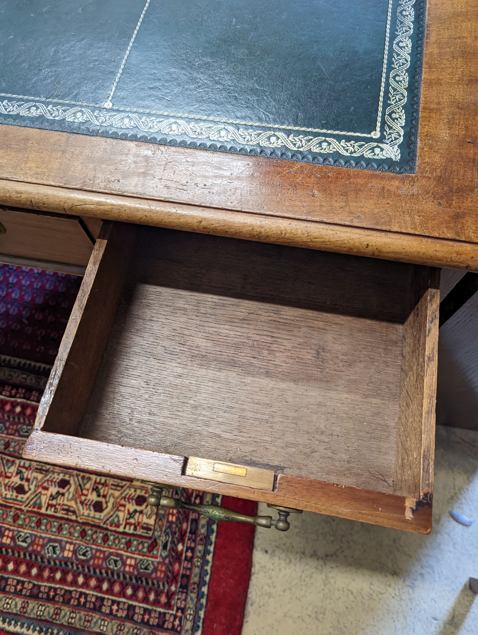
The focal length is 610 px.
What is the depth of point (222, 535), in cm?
66.8
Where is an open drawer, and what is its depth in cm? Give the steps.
Location: (249, 375)
Edge pixels: (62, 343), (433, 404)
Apparent span = sqrt((433 - 62)**2 + (404 - 343)**2) = 376 px
Actual span ~ 31.0 cm
Distance from the camera = focal length * actual span / apparent span = 610 * 31.0 / 376 = 50.3 cm
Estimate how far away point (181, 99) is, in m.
0.48
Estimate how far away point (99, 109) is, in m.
0.48
